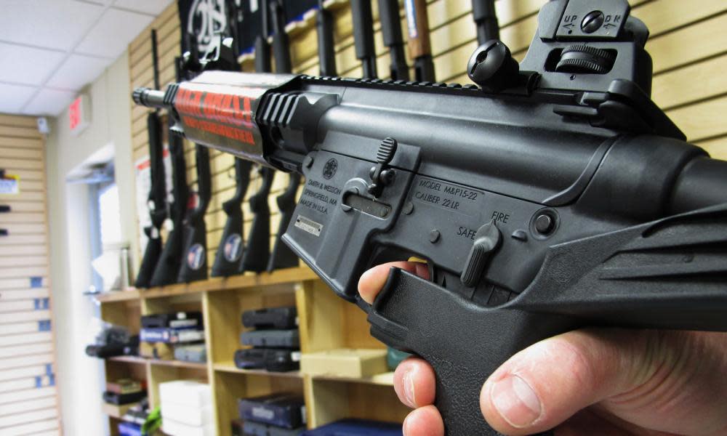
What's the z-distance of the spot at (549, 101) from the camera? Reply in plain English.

It's about 30.1 centimetres away.

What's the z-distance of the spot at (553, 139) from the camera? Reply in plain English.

It's about 29.8 centimetres away.

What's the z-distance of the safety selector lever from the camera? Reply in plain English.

It's about 29.9 centimetres away.

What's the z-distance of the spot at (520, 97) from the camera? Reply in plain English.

It's about 30.5 centimetres away.

